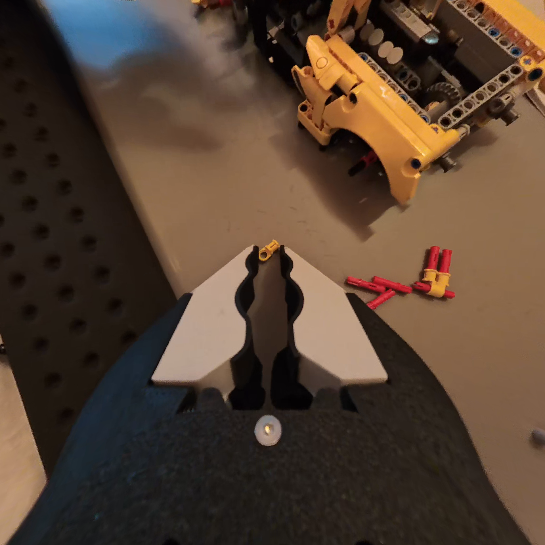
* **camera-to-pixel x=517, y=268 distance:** 147 mm
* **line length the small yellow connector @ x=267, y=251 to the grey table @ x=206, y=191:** 64 mm
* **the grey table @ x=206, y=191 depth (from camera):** 164 mm
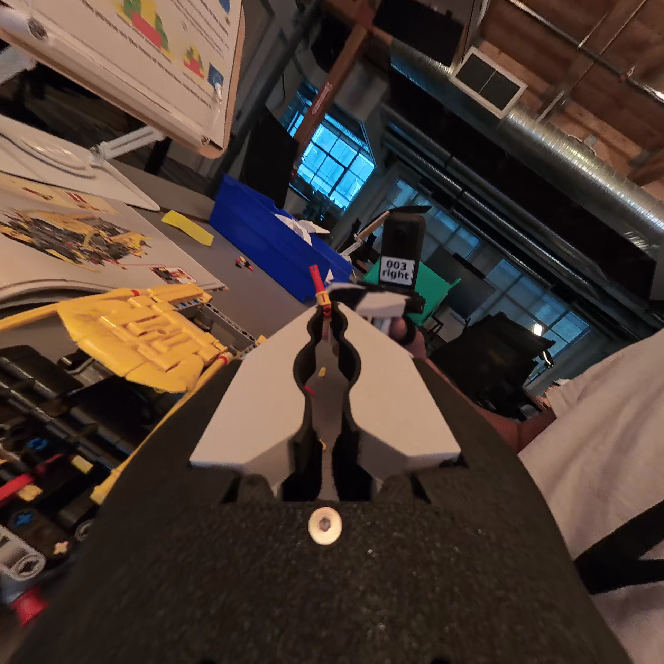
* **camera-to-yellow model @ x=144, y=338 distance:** 140 mm
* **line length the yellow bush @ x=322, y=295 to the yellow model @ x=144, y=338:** 93 mm
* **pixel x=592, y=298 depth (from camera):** 4903 mm
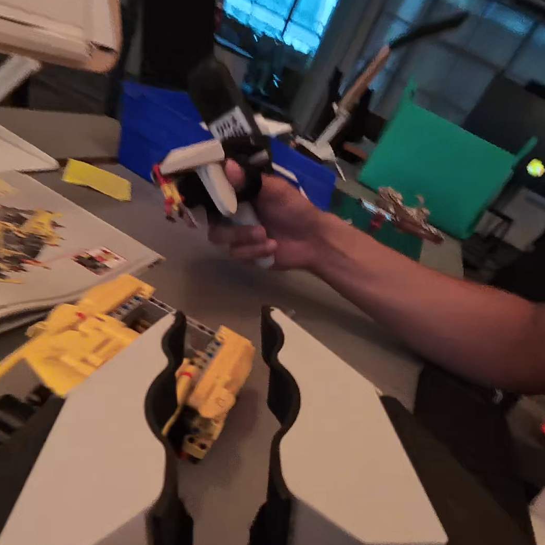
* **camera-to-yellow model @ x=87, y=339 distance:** 195 mm
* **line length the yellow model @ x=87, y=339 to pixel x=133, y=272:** 207 mm
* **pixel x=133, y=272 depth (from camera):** 396 mm
